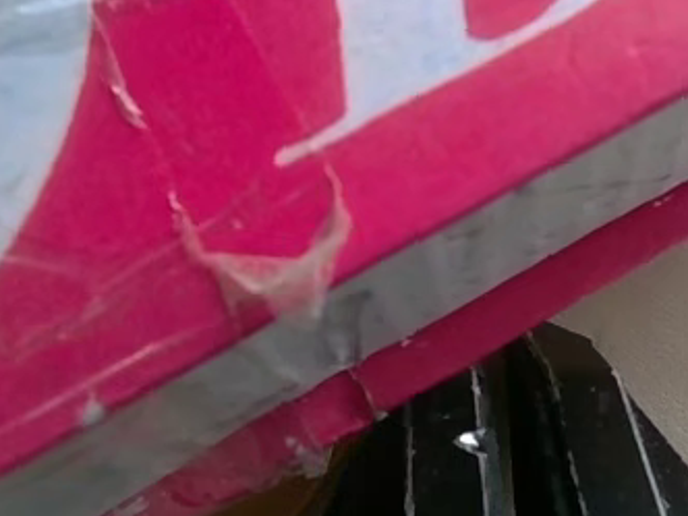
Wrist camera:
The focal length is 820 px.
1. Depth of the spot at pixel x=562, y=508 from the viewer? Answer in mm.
64 mm
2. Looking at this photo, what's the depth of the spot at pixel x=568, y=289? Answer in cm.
6.8 cm
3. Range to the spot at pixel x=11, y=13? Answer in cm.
7.2 cm
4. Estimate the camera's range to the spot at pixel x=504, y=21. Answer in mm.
59 mm
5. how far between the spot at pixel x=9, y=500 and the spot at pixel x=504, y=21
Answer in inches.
2.0 in
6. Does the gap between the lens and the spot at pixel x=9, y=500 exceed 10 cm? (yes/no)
No
